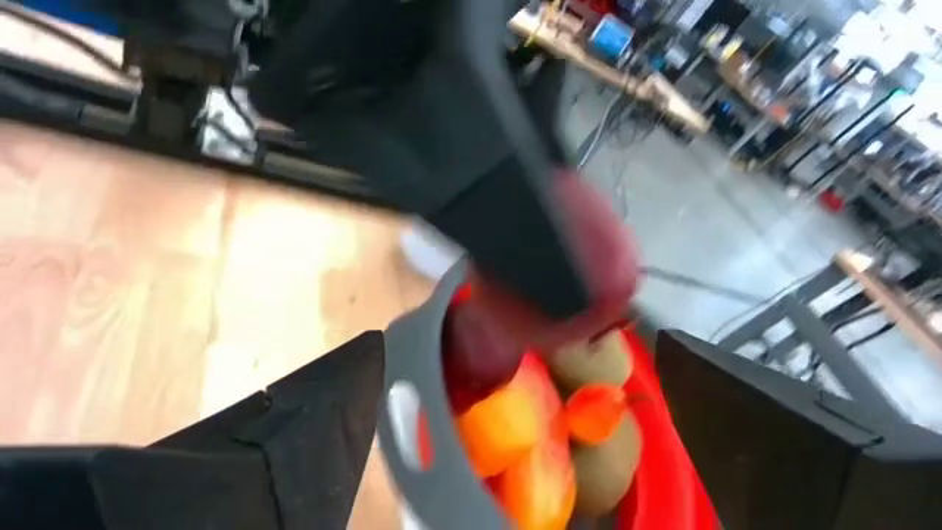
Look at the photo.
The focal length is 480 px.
The lateral offset of the bowl located at (404, 367) from the gripper fingertips is 3.8 cm left.
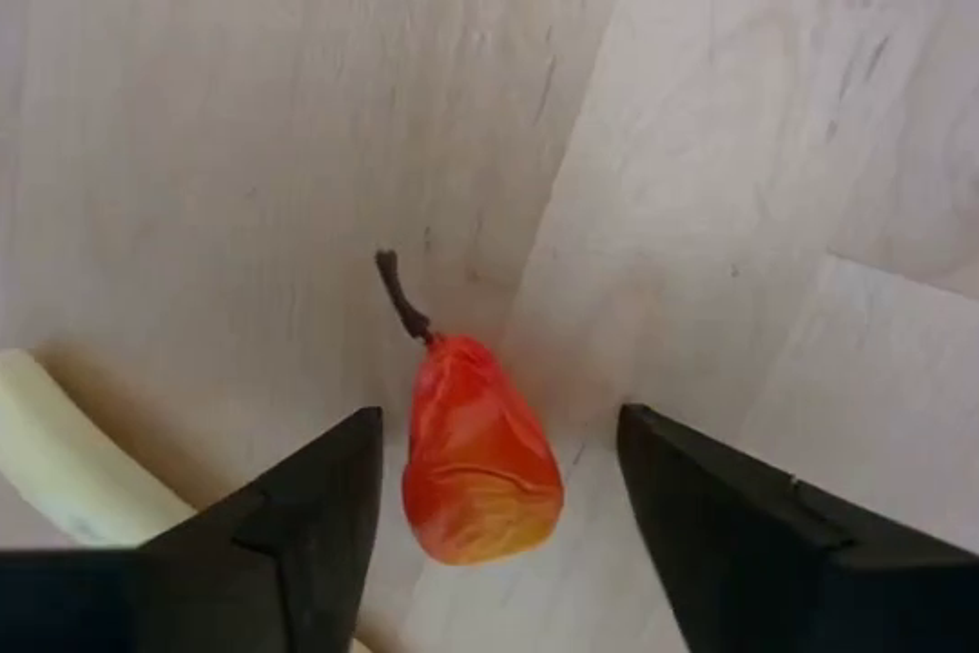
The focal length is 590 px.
The lateral offset of the brown stem located at (399, 298) from the gripper fingertips is 1.8 cm left.
